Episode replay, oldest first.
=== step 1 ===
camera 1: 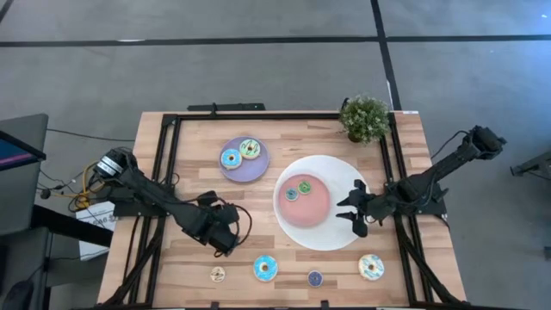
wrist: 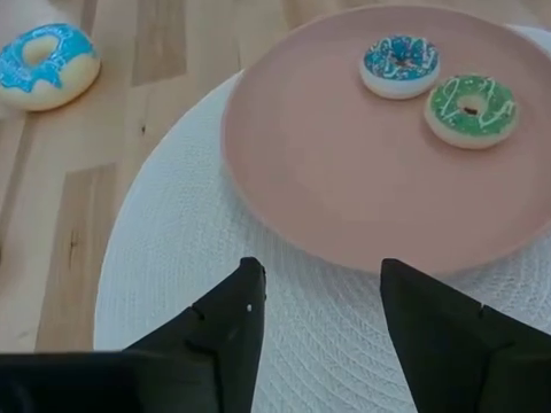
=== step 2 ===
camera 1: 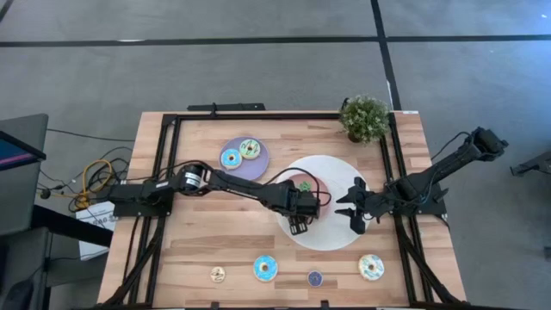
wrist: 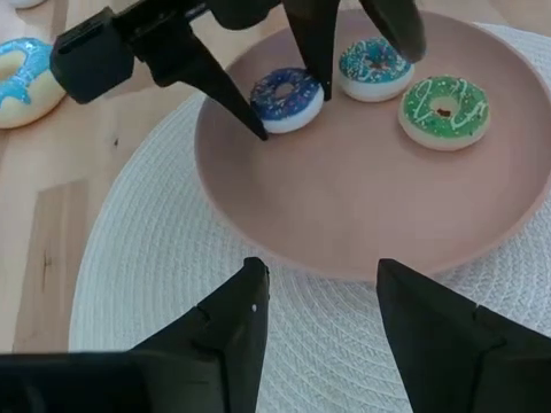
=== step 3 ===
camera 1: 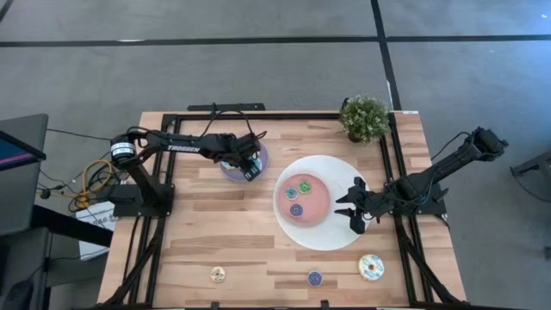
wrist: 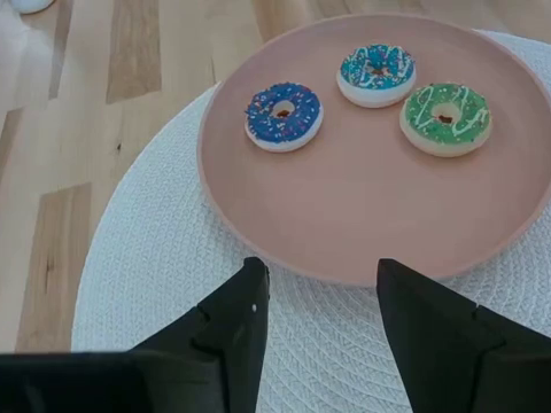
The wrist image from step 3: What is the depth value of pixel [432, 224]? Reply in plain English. Roughly 19.1 cm.
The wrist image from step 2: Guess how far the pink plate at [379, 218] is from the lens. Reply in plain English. I'd estimate 19.7 cm.
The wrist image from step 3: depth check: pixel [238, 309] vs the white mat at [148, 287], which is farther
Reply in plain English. The white mat at [148, 287] is the more distant one.
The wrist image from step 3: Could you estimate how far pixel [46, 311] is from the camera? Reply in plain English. Close to 21.1 cm.
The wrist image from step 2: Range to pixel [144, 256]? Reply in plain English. The camera is 21.4 cm from pixel [144, 256].
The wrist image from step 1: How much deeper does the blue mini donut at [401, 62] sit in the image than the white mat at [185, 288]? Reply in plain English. The blue mini donut at [401, 62] sits 3.0 cm further back.
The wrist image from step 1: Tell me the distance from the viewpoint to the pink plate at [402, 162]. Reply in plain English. The depth is 21.4 cm.
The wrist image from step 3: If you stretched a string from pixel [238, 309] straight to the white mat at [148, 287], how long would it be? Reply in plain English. Around 14.8 cm.
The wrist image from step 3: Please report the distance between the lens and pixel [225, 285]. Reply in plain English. 8.7 cm, roughly.
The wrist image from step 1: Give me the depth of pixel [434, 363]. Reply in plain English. Its depth is about 7.4 cm.
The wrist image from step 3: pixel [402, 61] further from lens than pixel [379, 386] Yes.
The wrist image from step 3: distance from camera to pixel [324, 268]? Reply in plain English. The camera is 17.8 cm from pixel [324, 268].
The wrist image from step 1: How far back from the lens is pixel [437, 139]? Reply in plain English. The depth is 21.7 cm.
